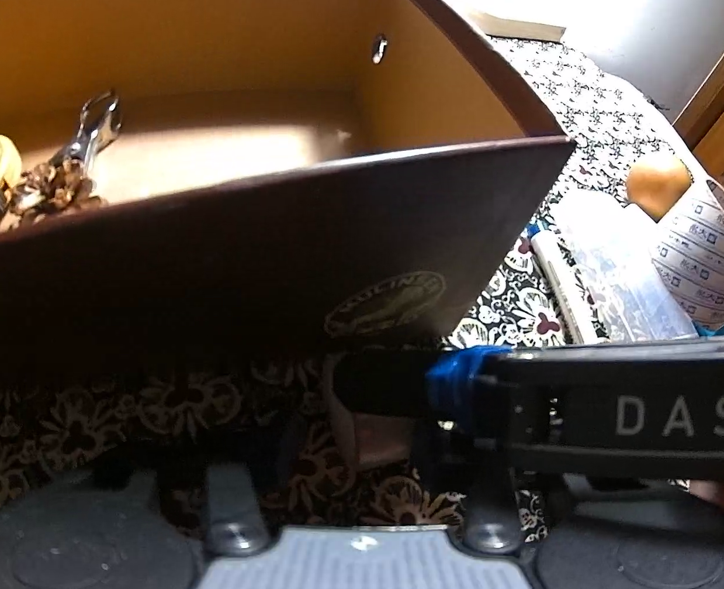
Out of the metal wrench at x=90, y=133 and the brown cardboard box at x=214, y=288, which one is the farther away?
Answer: the metal wrench
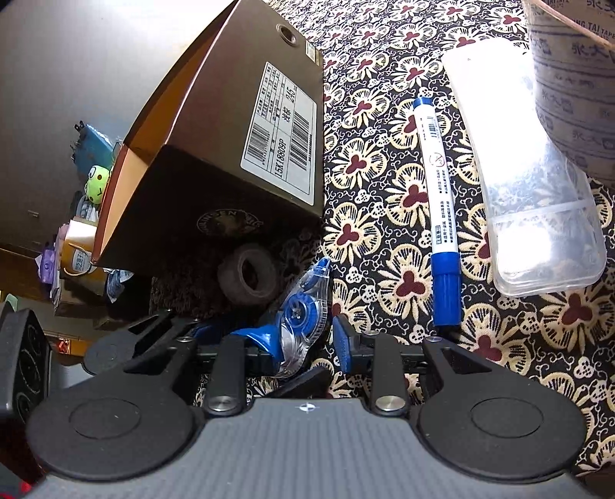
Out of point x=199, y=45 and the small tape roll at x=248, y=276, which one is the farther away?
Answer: point x=199, y=45
